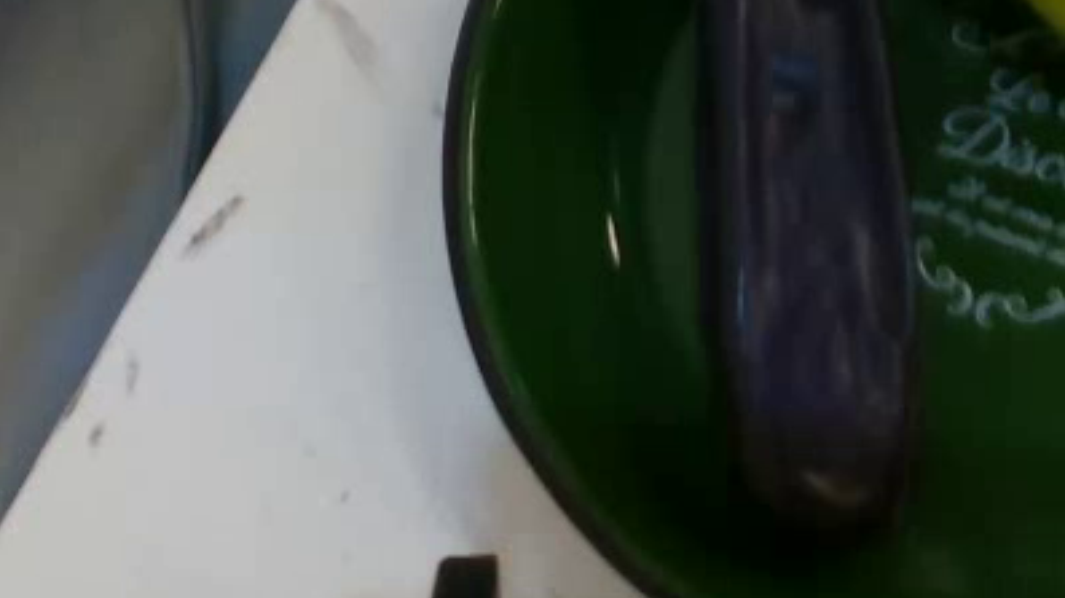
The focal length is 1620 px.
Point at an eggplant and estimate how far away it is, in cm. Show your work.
Location: (808, 253)
Endpoints: (709, 108), (891, 96)
Apparent size = √((891 − 709)² + (108 − 96)²) = 182 px
True size ≈ 3.4 cm
Depth = focal length × true size ÷ apparent size = 1620 × 3.4 ÷ 182 = 30.3 cm
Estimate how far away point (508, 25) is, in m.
0.34
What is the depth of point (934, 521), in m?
0.32
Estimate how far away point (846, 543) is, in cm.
30.4
